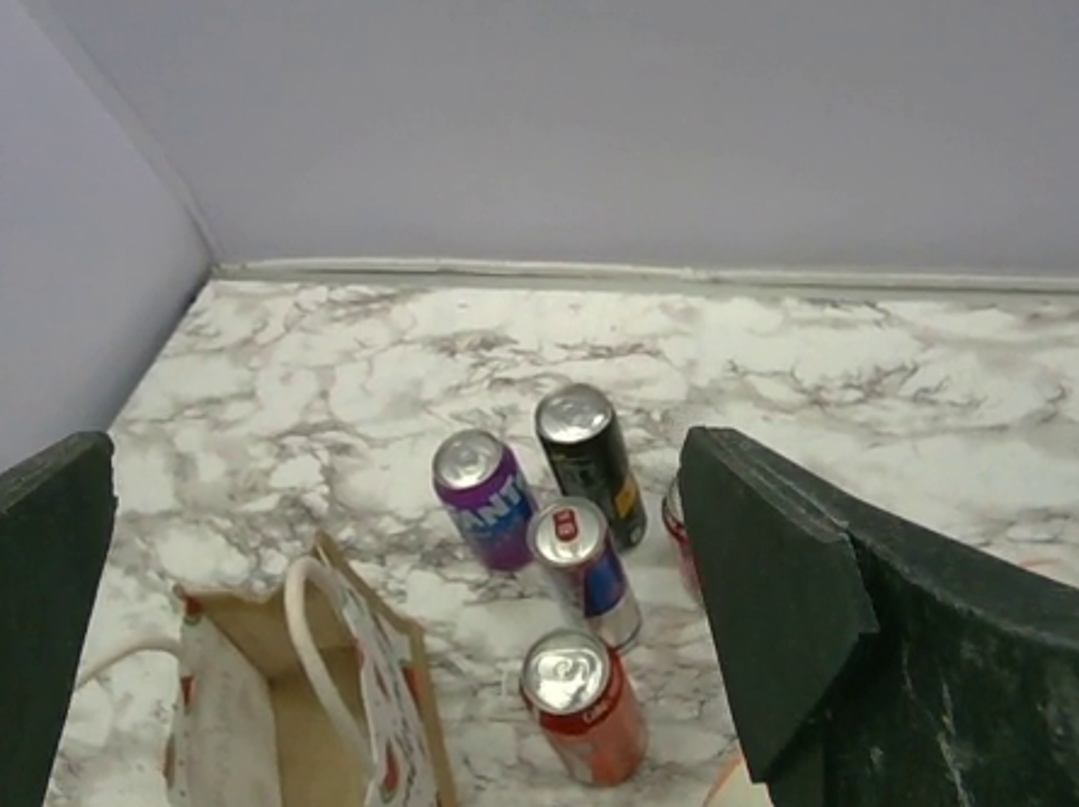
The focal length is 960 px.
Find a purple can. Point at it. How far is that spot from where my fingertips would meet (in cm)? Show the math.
Where the fingertips would meet: pixel (397, 444), depth ≈ 14.9 cm
Purple can: pixel (476, 478), depth ≈ 69.0 cm
Forward = object depth - fingertip depth = 69.0 - 14.9 = 54.1 cm
Right of the fingertips ≈ 3.2 cm
Down from the fingertips ≈ 9.1 cm
Distance = √(forward² + right² + down²) = √(54.1² + 3.2² + 9.1²) = 55.0 cm
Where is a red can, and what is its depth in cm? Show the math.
Pixel: (578, 696)
Edge pixels: (543, 730), (628, 682)
Size in the image = √((628 - 543)² + (730 - 682)²) = 98 px
Actual size ≈ 5.8 cm
Depth = focal length × actual size / size in the image = 960 × 5.8 / 98 = 56.8 cm
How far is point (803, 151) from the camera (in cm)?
78.7
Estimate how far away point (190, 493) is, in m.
0.937
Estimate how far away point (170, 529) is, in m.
0.912
